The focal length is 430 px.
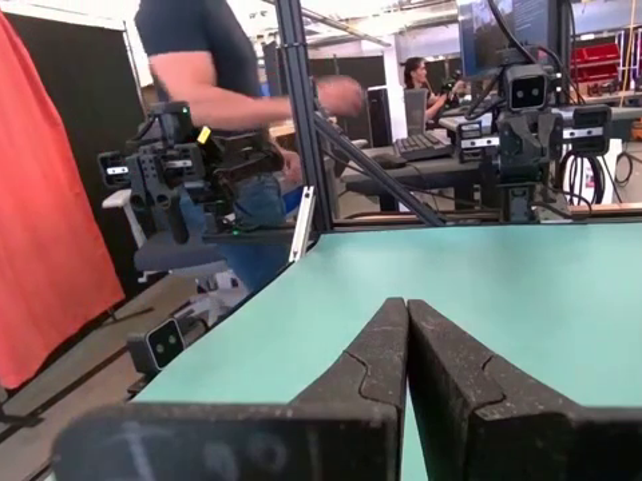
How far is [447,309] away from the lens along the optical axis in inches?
19.17

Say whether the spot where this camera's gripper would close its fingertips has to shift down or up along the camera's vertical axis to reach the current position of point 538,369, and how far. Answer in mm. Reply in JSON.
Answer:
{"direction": "down", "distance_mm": 94}

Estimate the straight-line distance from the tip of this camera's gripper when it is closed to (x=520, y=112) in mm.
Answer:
529

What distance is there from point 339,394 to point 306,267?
63.4cm

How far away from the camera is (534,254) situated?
0.590 metres

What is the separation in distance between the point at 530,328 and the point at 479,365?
40.4 centimetres

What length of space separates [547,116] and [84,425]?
0.594m

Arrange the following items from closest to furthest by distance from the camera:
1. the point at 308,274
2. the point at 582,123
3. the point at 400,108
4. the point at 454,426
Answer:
the point at 454,426 < the point at 582,123 < the point at 308,274 < the point at 400,108

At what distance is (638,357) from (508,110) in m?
0.344

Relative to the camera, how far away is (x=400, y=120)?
2.111m

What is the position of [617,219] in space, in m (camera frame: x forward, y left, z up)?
(0.669, -0.494, 0.035)

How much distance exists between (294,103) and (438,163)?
0.631 metres

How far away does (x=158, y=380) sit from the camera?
45.3 centimetres

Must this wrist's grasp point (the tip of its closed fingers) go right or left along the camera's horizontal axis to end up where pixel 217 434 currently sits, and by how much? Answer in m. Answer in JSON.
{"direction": "left", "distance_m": 0.030}

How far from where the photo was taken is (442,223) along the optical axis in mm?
776

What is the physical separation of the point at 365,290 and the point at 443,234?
0.238 meters

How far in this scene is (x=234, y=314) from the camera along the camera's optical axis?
57.7 centimetres

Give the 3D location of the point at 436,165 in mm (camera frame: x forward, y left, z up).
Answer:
(1252, -345, 224)

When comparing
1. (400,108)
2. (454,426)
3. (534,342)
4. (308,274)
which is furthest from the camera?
(400,108)

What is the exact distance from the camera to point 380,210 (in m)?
0.938

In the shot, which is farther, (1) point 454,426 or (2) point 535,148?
(2) point 535,148

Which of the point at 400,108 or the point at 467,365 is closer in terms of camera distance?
the point at 467,365

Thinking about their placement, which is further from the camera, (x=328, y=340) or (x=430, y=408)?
(x=328, y=340)

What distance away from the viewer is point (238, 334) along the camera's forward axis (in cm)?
52.3

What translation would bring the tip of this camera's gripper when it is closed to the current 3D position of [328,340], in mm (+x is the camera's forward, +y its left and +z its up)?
(363, 12, -89)

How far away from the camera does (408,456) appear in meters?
0.303

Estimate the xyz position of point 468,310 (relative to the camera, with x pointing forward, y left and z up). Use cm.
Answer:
(47.3, -16.8, -7.9)
